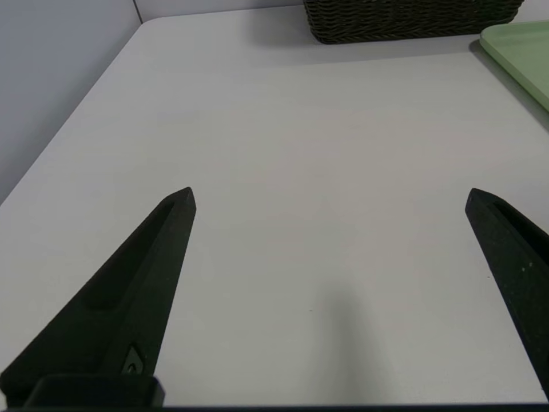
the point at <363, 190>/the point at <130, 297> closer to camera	point at <130, 297>
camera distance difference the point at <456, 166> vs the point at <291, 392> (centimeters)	9.1
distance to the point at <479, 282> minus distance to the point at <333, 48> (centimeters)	-23.7
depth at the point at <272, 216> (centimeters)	25.0
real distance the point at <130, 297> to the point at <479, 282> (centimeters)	18.3
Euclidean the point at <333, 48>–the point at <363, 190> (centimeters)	24.7
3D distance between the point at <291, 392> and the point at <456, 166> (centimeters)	19.2
